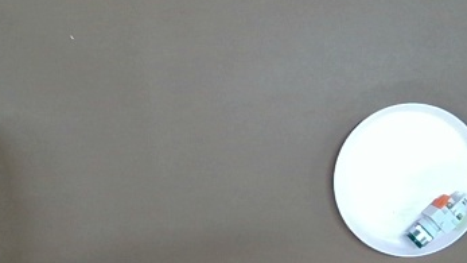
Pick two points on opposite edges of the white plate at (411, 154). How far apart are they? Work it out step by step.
True span ~ 18.2 cm
Opposite edges: (410, 104), (410, 255)
Span in the image = 255 - 104 = 151 px
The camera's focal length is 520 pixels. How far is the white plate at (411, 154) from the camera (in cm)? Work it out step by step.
Depth = focal length * true span / span in the image = 520 * 18.2 / 151 = 62.7 cm
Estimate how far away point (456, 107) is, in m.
0.630
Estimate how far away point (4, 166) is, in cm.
63.8
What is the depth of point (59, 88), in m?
0.628
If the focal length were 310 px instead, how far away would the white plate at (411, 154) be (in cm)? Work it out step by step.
Depth = focal length * true span / span in the image = 310 * 18.2 / 151 = 37.4 cm
